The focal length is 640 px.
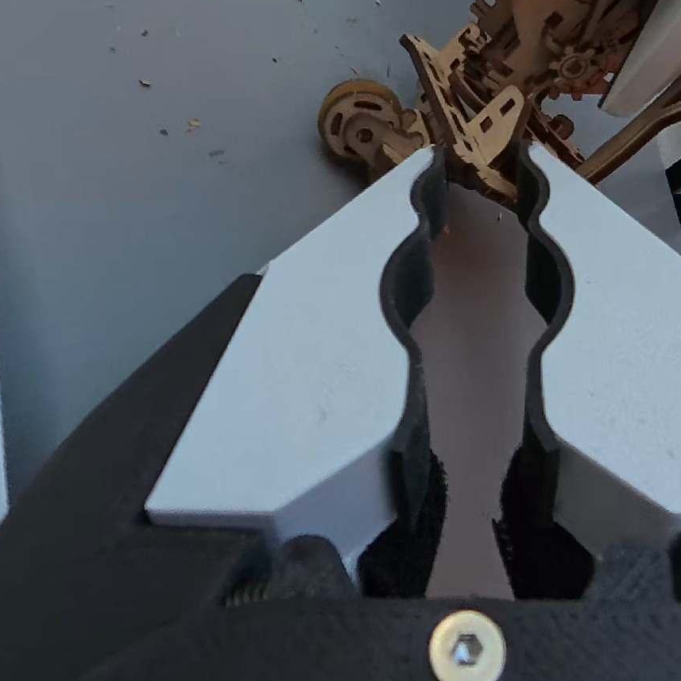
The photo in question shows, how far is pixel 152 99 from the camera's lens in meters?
0.14

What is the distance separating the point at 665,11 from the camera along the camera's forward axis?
105 mm

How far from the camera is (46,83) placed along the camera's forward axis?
0.422 ft

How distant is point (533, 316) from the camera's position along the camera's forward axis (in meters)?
0.21

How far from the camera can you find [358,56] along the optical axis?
0.18 meters

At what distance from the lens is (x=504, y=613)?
56 mm
